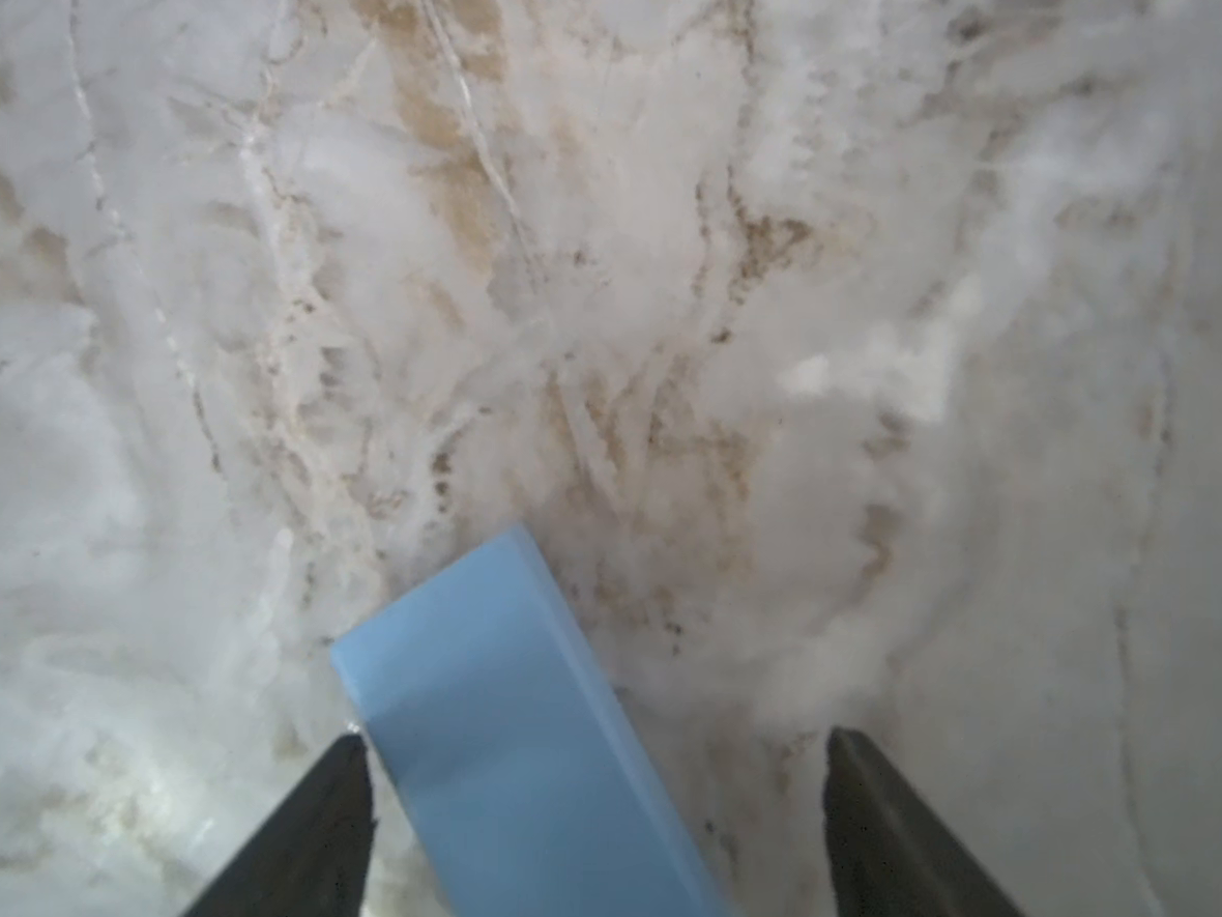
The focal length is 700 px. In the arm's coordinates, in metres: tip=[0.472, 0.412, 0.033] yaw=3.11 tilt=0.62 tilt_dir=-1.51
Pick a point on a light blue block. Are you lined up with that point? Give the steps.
Light blue block: pixel (585, 901)
Where the gripper would land if lowered vertically: (606, 770)
Error right in the picture ≈ -0.003 m
Error up in the picture ≈ -0.012 m
Picture right, in the arm's axes = (cos(yaw), sin(yaw)) = (cos(3.11), sin(3.11)) = (-1.000, 0.032)
Picture up, in the arm's axes = (-sin(yaw), cos(yaw)) = (-0.032, -1.000)
Move = error right * picture right + error up * picture up = -0.003 * (-1.000, 0.032) + (-0.012) * (-0.032, -1.000) = (0.003, 0.012) m
Target = tip + move = (0.472, 0.412) + (0.003, 0.012) = (0.475, 0.424) m
Distance to move = sqrt(0.003^2 + 0.012^2) = 0.012 m
Lined up (within 0.02 m)? 0.012 < 0.02, so yes
